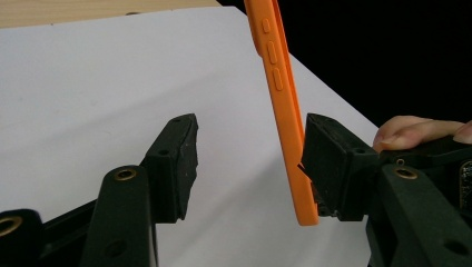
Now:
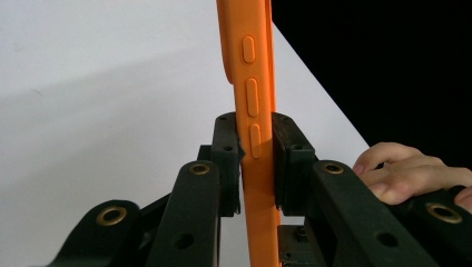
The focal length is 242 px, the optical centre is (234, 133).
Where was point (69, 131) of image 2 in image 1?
[133, 159]
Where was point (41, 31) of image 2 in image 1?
[107, 89]
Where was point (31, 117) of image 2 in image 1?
[107, 151]
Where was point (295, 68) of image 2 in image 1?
[313, 85]
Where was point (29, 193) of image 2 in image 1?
hidden
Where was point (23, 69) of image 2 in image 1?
[98, 117]
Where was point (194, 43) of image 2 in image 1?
[219, 79]
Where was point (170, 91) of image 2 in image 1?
[205, 120]
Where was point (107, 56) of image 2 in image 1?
[153, 99]
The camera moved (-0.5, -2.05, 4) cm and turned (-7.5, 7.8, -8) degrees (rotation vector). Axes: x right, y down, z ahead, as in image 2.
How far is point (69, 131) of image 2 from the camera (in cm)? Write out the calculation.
Same point in image 1: (133, 159)
Lens distortion: small
Corrected for the turn = (133, 159) rotated by (7.5, -7.8, 8) degrees = (91, 110)
Parallax in x = 91 − 69 = 22 px
Pixels from centre = 91 − 234 = -143 px
Depth = (focal length × move right − pixels from centre × move ahead) ÷ parallax = (242 × (-0.5) − (-143) × 4) ÷ 22 = (-121 − (-572)) ÷ 22 = 451 ÷ 22 = 20.5 cm
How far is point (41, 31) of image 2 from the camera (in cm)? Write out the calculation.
Same point in image 1: (107, 89)
Lens distortion: small
Corrected for the turn = (107, 89) rotated by (7.5, -7.8, 8) degrees = (66, 28)
Parallax in x = 66 − 41 = 25 px
Pixels from centre = 66 − 234 = -168 px
Depth = (focal length × move right − pixels from centre × move ahead) ÷ parallax = (242 × (-0.5) − (-168) × 4) ÷ 25 = (-121 − (-672)) ÷ 25 = 551 ÷ 25 = 22.0 cm
